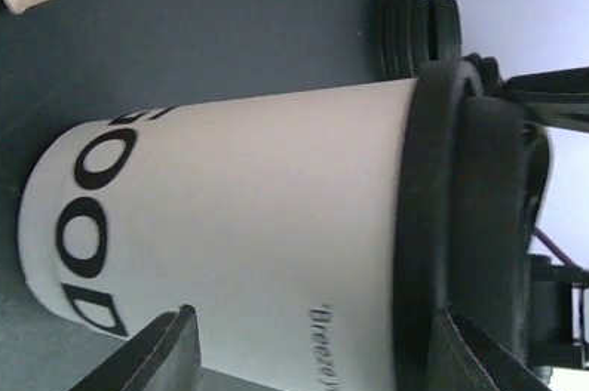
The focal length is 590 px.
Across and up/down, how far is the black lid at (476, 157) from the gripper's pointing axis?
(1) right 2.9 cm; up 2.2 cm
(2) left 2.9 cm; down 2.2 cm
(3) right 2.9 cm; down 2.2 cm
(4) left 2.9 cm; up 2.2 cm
1

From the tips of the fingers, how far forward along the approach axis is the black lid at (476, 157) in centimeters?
2.4 cm.

